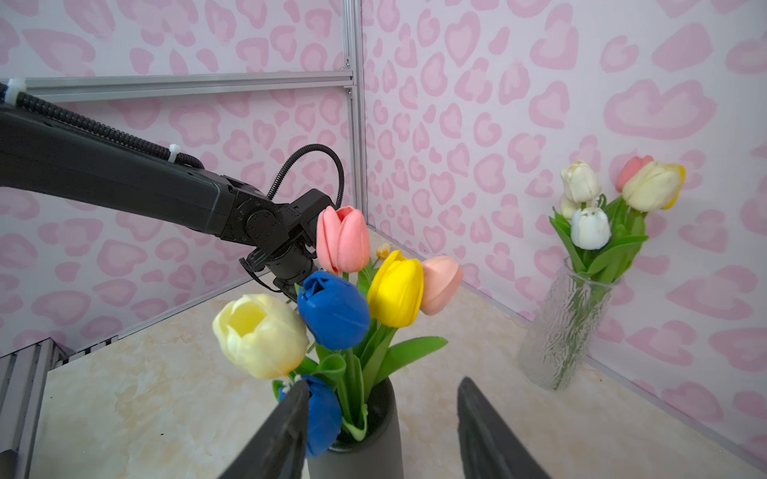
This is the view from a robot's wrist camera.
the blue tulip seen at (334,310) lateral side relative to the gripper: left
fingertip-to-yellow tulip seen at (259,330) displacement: 48 mm left, 8 mm up, 21 mm forward
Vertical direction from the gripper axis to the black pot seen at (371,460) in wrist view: down
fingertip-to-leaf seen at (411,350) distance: 106 mm
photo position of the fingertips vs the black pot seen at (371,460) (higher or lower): higher
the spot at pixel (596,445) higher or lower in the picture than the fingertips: lower
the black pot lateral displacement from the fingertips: 5 mm left
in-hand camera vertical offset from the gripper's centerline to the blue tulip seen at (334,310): 4 mm up
